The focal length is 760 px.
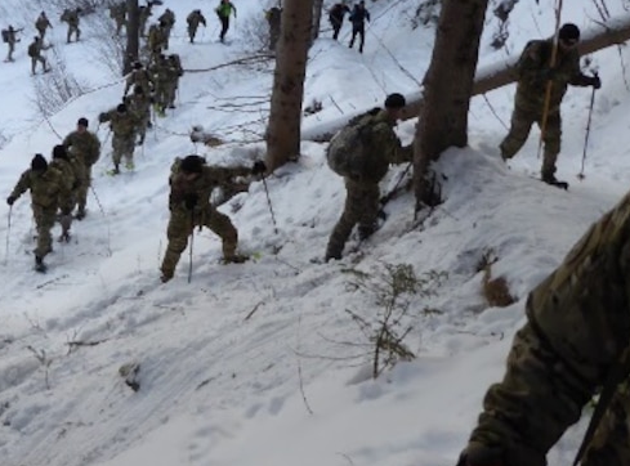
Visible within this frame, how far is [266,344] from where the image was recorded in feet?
18.9

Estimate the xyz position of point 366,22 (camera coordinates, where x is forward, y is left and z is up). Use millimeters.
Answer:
(24100, -1627, 6786)

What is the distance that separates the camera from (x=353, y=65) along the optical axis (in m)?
19.5

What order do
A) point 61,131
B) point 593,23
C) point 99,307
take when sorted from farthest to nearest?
point 61,131 > point 593,23 > point 99,307

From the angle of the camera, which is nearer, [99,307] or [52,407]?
[52,407]

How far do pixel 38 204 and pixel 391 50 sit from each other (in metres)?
14.1

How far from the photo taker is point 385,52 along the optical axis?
2245 centimetres

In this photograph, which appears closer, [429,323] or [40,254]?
[429,323]

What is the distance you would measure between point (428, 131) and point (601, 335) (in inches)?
206

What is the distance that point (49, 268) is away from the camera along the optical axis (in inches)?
450

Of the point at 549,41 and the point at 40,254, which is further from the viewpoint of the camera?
the point at 40,254

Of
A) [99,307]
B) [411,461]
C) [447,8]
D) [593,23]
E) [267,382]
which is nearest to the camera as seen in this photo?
[411,461]

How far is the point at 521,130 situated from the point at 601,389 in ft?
23.5

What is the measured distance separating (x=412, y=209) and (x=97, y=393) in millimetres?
3286

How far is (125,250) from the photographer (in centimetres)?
1139

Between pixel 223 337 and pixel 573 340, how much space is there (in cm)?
463

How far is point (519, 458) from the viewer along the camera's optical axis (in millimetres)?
1911

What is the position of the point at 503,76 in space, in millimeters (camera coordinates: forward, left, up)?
(10714, -2586, 2198)

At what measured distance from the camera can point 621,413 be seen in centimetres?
185

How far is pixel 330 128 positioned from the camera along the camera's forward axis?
11685mm

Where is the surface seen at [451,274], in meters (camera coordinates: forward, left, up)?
(5.76, -0.98, -0.29)

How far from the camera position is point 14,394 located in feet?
23.1

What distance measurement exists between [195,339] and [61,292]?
4.74m
